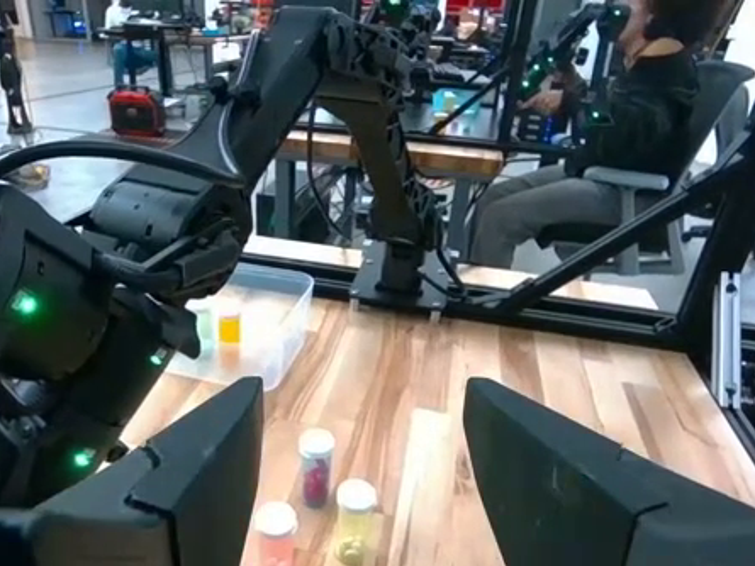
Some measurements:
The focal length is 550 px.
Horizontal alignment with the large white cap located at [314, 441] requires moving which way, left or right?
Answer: left
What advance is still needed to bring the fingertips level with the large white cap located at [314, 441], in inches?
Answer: 10.8 inches
